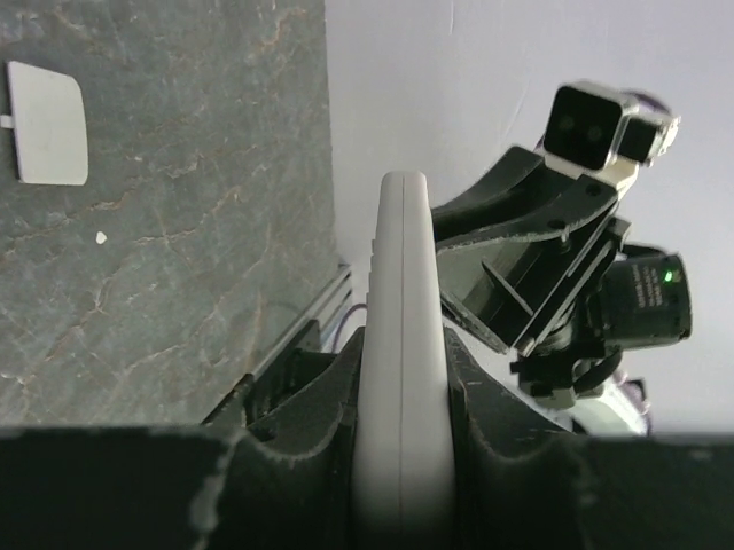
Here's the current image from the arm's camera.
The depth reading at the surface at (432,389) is 0.086 m.
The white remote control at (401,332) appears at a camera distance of 0.100 m.
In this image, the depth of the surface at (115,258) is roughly 0.277 m.
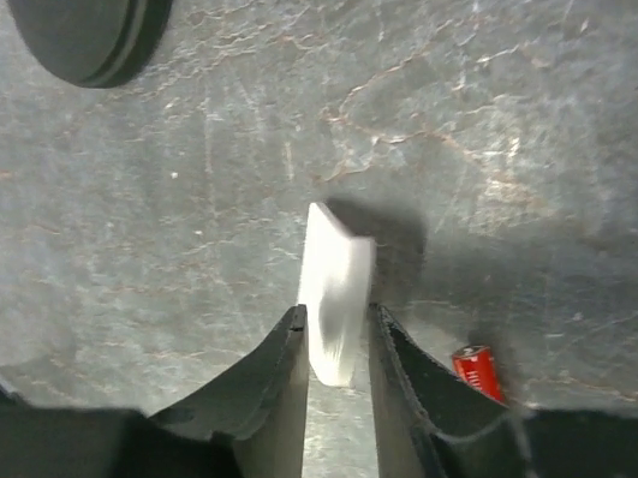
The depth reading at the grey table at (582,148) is 0.116 m.
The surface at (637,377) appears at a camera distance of 0.118 m.
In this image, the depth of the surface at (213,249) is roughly 0.211 m.
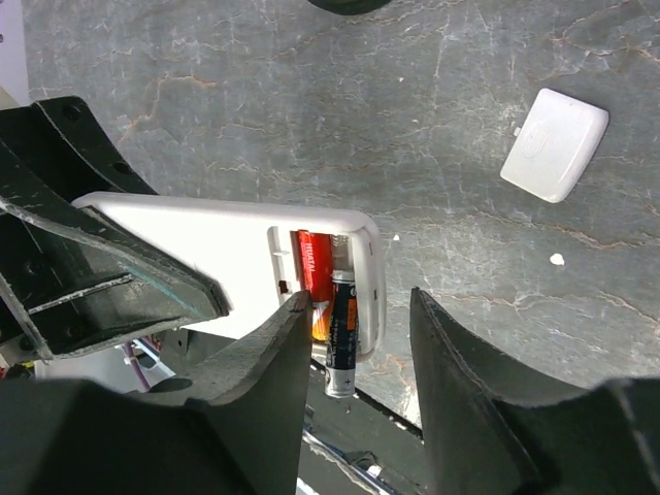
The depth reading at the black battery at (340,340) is 0.150 m.
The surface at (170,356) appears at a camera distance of 0.478 m.
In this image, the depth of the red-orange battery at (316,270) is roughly 0.150 m.
